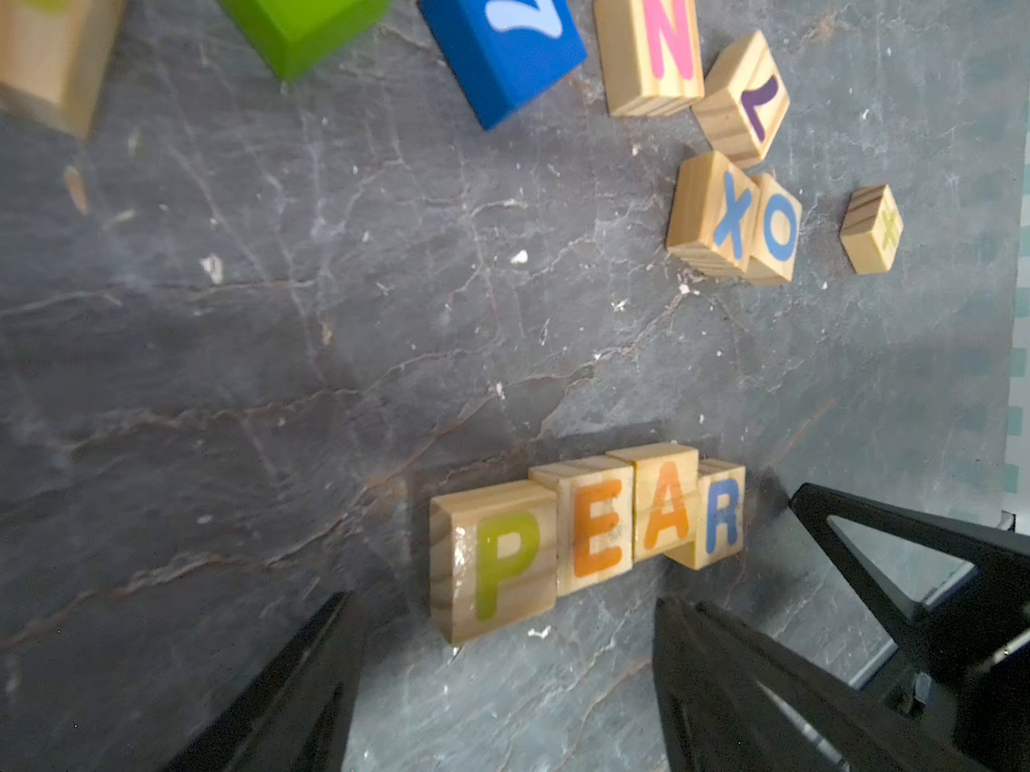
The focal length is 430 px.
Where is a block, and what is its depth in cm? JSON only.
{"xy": [646, 30], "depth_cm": 12.1}
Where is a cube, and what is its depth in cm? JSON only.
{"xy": [740, 110], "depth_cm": 14.6}
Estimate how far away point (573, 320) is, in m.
0.131
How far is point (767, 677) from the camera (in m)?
0.131
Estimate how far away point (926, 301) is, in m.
0.296
